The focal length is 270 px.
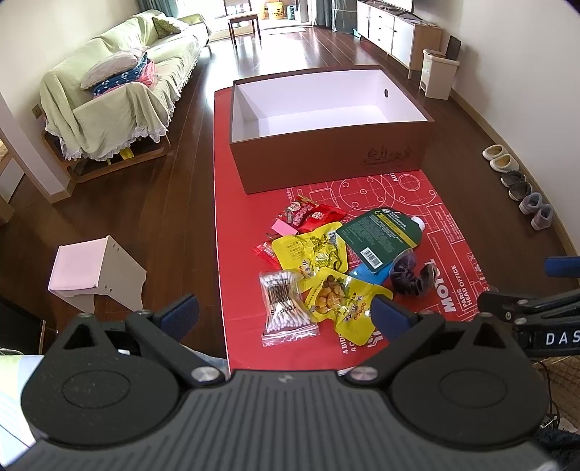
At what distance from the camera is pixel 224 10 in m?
2.85

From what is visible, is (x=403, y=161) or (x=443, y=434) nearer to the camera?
(x=443, y=434)

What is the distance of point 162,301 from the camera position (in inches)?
42.15

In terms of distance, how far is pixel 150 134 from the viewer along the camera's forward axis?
1427 mm

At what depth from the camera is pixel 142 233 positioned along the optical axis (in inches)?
50.96

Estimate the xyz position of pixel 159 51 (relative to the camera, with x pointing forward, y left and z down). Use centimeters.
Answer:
(196.4, 120.7, -171.6)

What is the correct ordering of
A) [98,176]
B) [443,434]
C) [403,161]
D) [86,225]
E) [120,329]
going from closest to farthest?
[443,434] < [120,329] < [403,161] < [86,225] < [98,176]

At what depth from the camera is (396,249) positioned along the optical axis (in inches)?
13.62

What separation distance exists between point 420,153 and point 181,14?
14.175ft

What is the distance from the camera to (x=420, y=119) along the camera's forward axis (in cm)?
42.1

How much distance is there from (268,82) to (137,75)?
1409 mm

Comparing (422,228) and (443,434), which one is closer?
(443,434)

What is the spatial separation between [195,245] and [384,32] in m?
2.74

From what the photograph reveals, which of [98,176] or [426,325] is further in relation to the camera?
[98,176]

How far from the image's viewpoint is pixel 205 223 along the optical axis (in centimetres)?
128.7

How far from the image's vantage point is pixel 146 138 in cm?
167.7

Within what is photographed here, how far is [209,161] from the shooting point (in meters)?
1.55

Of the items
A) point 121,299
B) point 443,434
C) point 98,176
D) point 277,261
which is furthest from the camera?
point 98,176

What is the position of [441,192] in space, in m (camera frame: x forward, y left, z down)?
(1.290, -0.848, -0.207)

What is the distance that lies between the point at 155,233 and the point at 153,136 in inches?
24.17

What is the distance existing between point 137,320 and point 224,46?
4043mm

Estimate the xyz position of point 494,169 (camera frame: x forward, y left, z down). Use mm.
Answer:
(1337, -1364, -403)

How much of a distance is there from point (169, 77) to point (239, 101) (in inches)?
58.80
